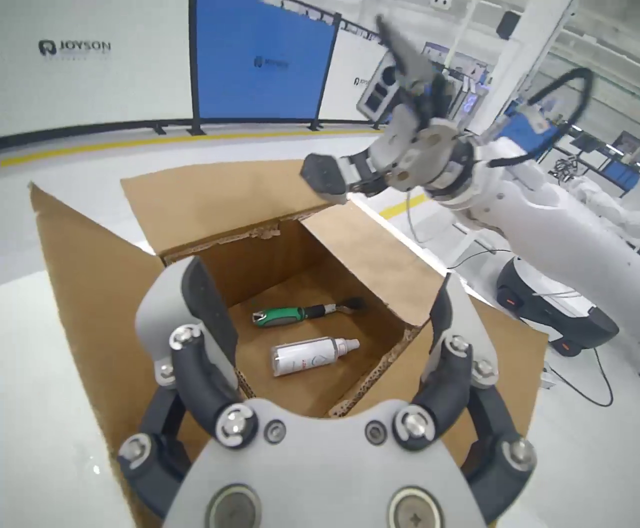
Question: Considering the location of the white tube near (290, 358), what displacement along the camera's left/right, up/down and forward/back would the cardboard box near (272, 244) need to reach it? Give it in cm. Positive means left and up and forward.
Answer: [-3.4, -16.0, -4.2]

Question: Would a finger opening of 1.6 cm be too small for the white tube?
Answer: yes

